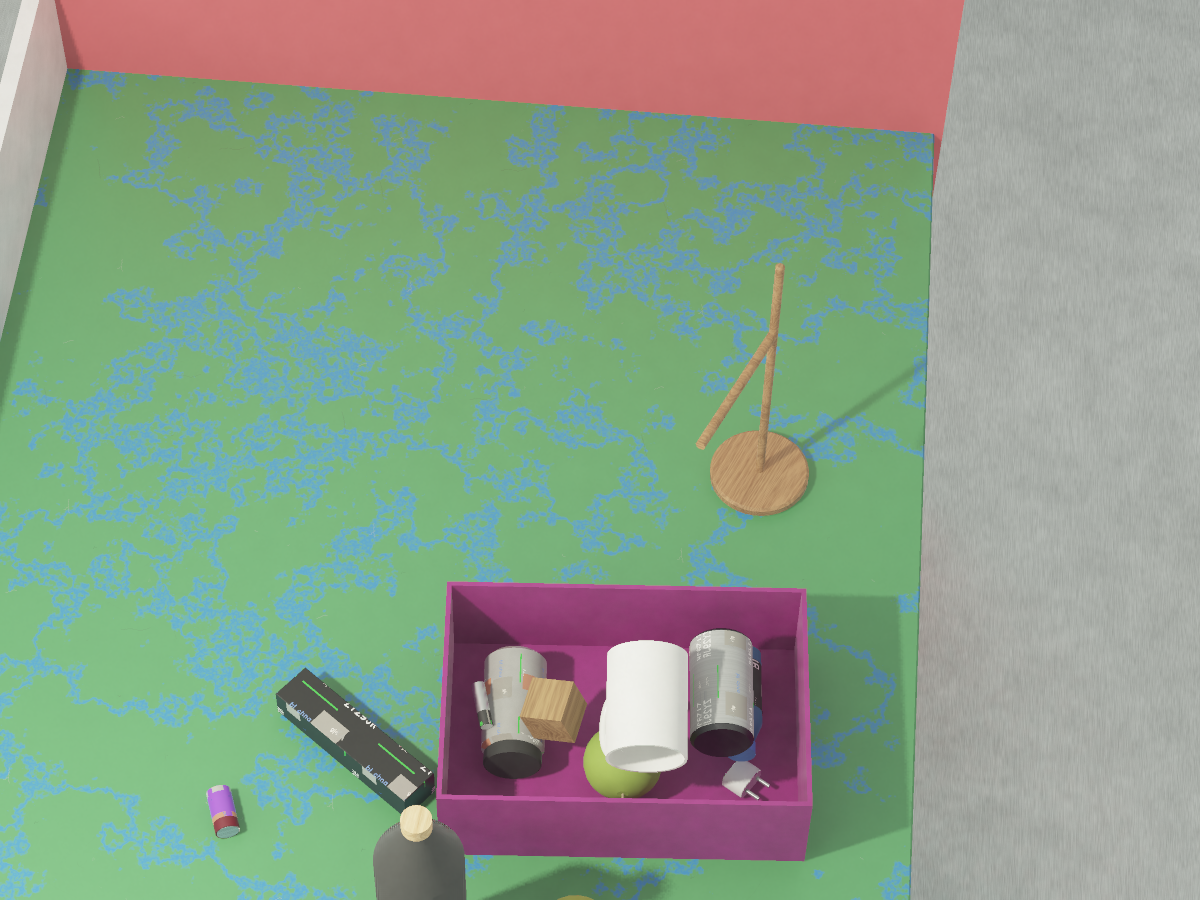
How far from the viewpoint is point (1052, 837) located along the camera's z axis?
4070 millimetres

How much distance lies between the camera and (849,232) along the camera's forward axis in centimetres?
371.3

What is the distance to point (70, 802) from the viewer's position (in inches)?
128.25

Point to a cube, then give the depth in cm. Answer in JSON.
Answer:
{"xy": [553, 710], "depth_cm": 319.6}

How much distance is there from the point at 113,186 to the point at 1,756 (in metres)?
0.784

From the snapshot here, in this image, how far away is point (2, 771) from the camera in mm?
3277

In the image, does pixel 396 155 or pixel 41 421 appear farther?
pixel 396 155

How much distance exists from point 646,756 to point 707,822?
92 millimetres

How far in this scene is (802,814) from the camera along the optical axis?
3.148 meters

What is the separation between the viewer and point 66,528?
3454mm

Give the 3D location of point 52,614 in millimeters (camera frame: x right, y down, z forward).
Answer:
(-598, 180, 3389)

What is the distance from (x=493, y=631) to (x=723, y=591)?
260 mm

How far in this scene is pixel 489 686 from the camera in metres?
3.280

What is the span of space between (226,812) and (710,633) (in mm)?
537

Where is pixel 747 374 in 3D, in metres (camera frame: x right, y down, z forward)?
(0.154, -0.079, 3.246)

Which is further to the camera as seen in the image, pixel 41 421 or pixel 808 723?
pixel 41 421

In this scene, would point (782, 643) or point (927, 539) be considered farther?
point (927, 539)

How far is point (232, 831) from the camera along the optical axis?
322.7cm

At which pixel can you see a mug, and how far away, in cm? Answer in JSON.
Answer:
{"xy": [645, 707], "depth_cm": 312.2}
